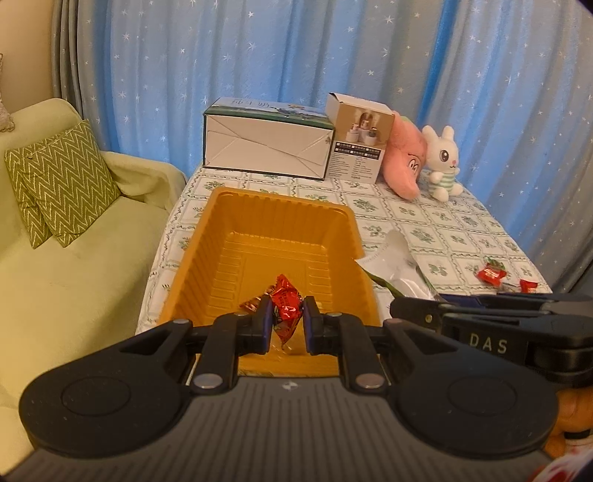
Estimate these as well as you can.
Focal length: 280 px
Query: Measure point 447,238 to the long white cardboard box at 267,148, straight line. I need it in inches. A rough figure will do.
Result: About 17 inches.
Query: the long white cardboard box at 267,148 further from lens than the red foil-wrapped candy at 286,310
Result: Yep.
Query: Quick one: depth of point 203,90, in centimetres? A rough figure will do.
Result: About 85 centimetres.
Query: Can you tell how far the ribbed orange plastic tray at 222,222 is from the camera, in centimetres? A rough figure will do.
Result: About 40 centimetres.
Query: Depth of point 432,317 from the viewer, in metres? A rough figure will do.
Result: About 0.14 metres.
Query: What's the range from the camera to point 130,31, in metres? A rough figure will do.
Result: About 0.72 metres.
